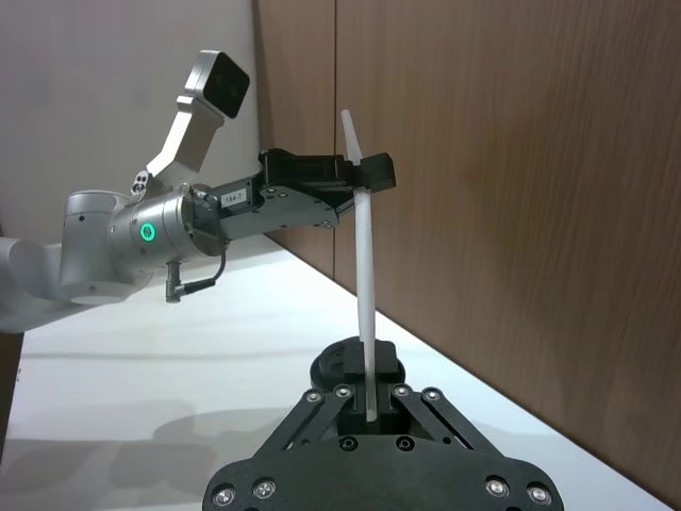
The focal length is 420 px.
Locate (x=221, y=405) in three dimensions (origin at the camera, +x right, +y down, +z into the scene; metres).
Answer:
(-0.142, 0.175, 0.488)

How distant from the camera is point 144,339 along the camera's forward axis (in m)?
0.62

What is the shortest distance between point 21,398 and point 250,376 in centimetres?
27.6

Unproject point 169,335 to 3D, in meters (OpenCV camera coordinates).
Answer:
(-0.263, 0.121, 0.633)

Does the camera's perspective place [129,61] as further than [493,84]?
Yes

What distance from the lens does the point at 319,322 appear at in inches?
26.22

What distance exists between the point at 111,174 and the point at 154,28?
31.3 centimetres

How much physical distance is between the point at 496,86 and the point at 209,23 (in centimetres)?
69.7

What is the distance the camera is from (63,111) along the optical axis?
81.5 centimetres

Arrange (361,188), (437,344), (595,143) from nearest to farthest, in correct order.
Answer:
(361,188) → (595,143) → (437,344)

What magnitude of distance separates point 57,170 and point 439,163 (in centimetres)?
77.5

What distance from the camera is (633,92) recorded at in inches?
13.03

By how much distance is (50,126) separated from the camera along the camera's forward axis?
81.3 centimetres

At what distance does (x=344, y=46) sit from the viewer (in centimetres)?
65.1

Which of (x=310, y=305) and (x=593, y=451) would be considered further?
(x=310, y=305)

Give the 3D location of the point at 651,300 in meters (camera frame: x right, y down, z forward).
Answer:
(0.261, 0.038, 0.350)

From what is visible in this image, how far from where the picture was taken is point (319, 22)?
0.69 m

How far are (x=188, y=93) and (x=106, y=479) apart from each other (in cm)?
36.5

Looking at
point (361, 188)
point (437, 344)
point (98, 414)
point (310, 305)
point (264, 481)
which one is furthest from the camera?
point (310, 305)

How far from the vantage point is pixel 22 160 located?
813 millimetres

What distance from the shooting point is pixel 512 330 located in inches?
18.98

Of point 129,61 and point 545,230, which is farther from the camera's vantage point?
point 129,61
